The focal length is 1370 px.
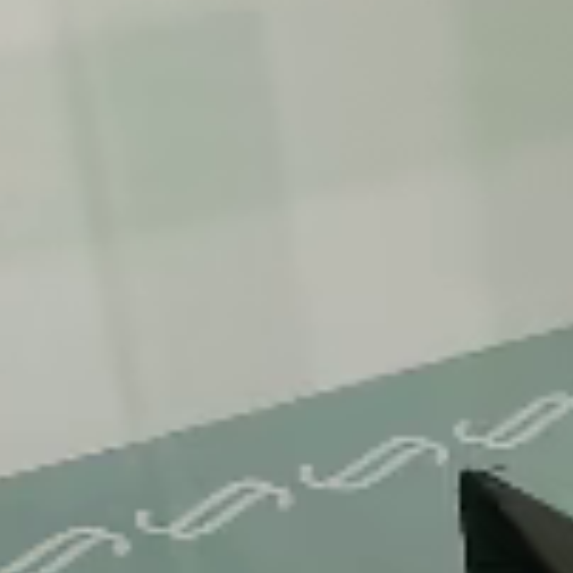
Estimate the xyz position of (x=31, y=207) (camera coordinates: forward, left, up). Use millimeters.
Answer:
(249, 47, 15)

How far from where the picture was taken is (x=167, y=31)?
0.251 meters

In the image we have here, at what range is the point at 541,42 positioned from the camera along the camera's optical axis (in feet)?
0.910

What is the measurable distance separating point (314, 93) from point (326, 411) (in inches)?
2.54

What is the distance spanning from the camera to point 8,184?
24.7 centimetres

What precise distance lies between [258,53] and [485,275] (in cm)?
6.8

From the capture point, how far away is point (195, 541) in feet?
0.903

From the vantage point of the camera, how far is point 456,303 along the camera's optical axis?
284 millimetres

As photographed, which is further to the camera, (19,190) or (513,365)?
(513,365)

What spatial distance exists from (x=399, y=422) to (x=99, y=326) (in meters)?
0.068

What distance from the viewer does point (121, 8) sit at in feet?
0.810

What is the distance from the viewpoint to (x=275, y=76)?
26.0cm

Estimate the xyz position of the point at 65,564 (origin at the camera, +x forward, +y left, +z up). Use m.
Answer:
(0.267, 0.044, -0.055)

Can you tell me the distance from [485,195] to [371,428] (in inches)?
2.09

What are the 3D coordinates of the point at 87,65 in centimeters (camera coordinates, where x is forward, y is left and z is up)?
(24.7, 3.6, 4.0)

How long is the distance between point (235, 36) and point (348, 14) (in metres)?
0.023

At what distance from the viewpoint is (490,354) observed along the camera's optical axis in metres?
0.289

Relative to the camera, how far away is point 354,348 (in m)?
0.278

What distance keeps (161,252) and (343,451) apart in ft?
0.192
